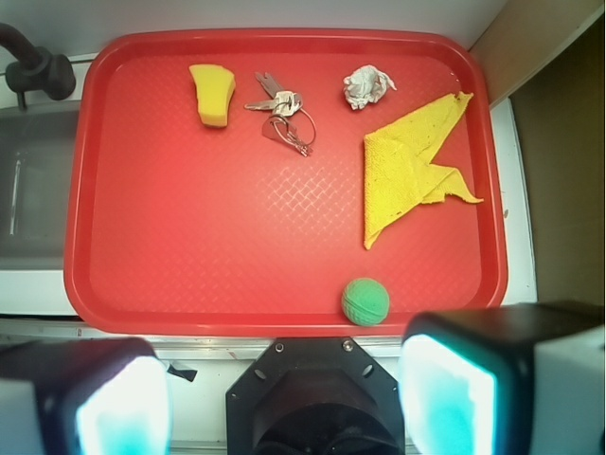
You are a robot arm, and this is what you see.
[request] I'm wondering how far the yellow sponge at x=215, y=93 is from the white paper at x=368, y=85. (in mm)
[reply] 149mm
[request] Depth of the yellow cloth from the viewer (mm)?
[reply] 288mm
[request] Tell me how wide the red tray is. (in mm)
[reply] 406mm
[request] For a 22mm opening, is the white paper narrow enough? Reply YES or NO.
[reply] NO
